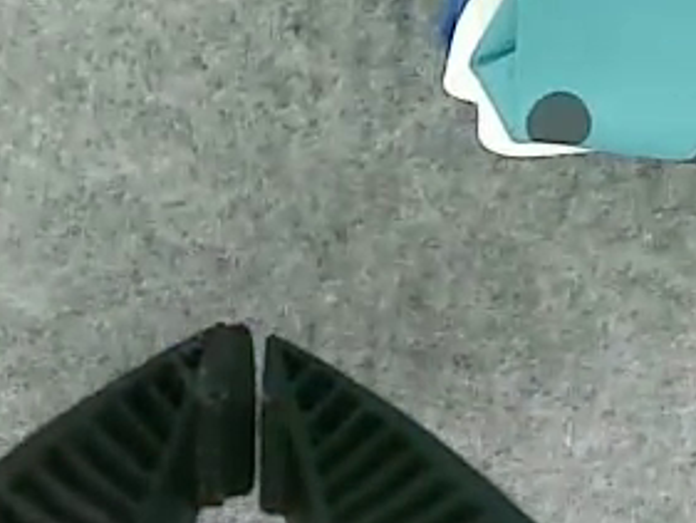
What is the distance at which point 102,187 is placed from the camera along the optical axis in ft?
0.727

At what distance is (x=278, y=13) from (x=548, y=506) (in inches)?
5.11

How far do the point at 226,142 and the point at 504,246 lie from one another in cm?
6.1

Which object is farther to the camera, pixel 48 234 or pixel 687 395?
pixel 687 395

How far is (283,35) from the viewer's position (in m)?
0.211

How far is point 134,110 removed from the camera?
0.708 ft

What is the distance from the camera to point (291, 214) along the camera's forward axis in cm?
22.8

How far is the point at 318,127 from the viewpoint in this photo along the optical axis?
0.721ft

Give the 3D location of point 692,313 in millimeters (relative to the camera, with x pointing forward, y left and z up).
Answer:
(241, -73, -11)

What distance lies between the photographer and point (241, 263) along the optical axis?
23.2cm

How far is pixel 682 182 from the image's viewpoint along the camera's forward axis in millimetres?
227

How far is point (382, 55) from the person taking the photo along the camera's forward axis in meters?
0.213

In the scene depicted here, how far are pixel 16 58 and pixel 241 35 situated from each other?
1.70 inches

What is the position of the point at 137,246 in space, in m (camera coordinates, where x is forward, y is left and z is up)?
(0.227, 0.043, 0.003)

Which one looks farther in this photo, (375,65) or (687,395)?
(687,395)

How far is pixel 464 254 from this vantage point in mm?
233

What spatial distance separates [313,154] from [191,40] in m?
0.033

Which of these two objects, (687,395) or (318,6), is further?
(687,395)

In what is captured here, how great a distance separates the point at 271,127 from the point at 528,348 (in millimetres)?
75

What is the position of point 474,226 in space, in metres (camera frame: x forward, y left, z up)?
(0.231, -0.026, 0.007)
